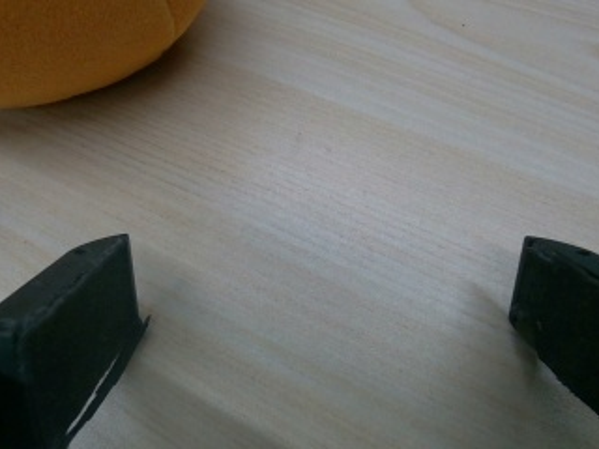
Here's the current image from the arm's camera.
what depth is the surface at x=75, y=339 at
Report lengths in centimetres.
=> 6.2 centimetres
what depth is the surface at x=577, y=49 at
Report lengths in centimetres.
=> 14.6 centimetres
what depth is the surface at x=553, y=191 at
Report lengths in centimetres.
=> 11.7 centimetres
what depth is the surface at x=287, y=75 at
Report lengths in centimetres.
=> 13.7 centimetres
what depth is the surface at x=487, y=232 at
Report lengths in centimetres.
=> 11.0 centimetres
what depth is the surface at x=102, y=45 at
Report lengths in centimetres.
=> 9.9 centimetres
